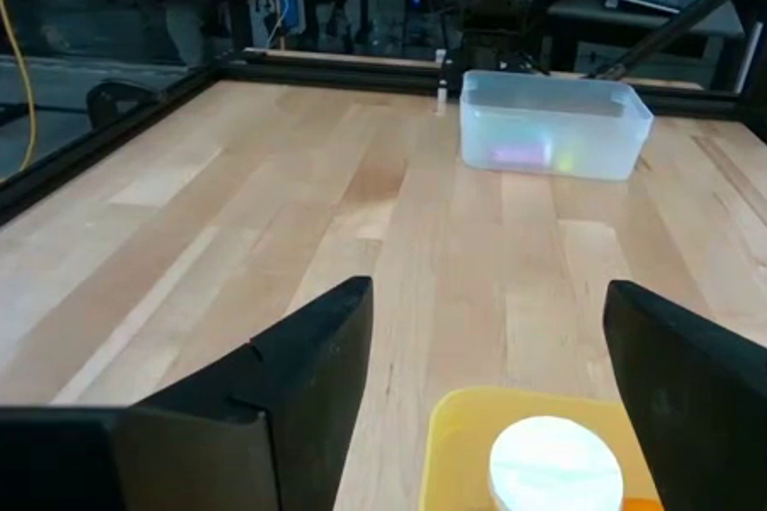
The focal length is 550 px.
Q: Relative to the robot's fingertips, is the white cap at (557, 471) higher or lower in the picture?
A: In the picture, the white cap at (557, 471) appears lower than the robot's fingertips.
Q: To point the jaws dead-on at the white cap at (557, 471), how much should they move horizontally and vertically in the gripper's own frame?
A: Go 3.0 centimetres to the right and 9.6 centimetres down.
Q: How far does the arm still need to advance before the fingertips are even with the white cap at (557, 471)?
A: Estimated 5.3 centimetres.
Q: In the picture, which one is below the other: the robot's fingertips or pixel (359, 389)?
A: In the picture, pixel (359, 389) is below the robot's fingertips.
